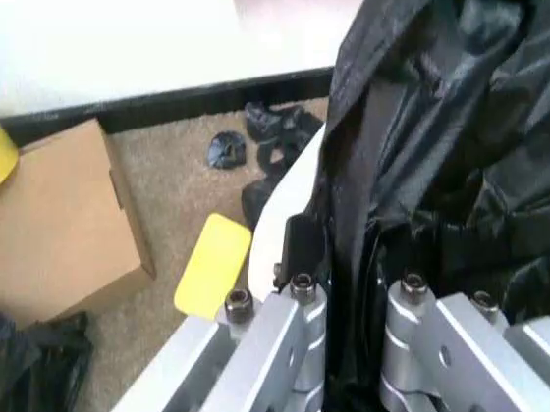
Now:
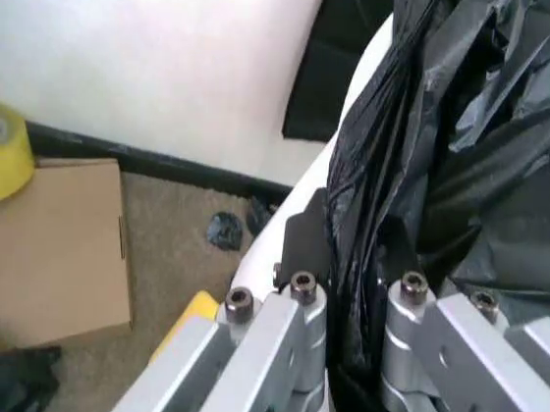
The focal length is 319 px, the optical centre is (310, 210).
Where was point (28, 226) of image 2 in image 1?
[26, 210]
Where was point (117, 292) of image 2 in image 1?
[123, 242]
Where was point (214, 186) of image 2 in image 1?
[206, 110]
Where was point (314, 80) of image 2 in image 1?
out of view
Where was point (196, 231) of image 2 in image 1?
[198, 161]
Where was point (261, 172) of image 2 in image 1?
[245, 67]
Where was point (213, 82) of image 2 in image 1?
out of view
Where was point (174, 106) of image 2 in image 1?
[119, 22]
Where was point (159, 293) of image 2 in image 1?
[174, 235]
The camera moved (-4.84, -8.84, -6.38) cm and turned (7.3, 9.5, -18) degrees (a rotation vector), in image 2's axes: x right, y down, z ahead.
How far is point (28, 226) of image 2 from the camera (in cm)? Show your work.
Same point in image 1: (26, 210)
Lens distortion: small
Corrected for the turn = (26, 210) rotated by (-7.3, -9.5, 18) degrees = (-71, 141)
Parallax in x = -71 - 28 = -99 px
Pixels from centre = -71 - 310 = -381 px
Depth = (focal length * move right - pixels from centre * move ahead) / parallax = (319 * (-4.84) - (-381) * (-6.38)) / (-99) = (-1543.96 - 2430.78) / (-99) = -3974.74 / (-99) = 40.1 cm
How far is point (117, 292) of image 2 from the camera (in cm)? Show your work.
Same point in image 1: (123, 242)
Lens distortion: small, but non-square pixels can throw off triangulation
Estimated depth ~ 41.8 cm
